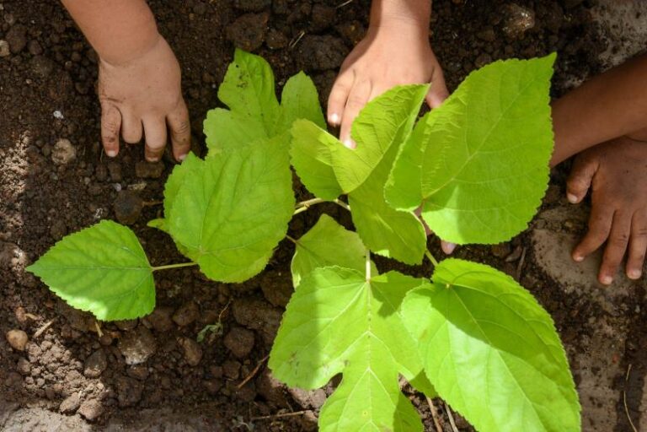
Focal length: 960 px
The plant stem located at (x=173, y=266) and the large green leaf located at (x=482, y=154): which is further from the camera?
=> The plant stem
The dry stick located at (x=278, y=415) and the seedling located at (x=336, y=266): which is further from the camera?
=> The dry stick
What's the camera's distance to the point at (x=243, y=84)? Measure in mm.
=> 734 millimeters
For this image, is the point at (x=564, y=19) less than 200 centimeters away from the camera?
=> Yep
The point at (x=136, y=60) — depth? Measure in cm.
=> 72.1 centimeters
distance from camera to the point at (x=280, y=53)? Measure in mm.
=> 773 millimeters
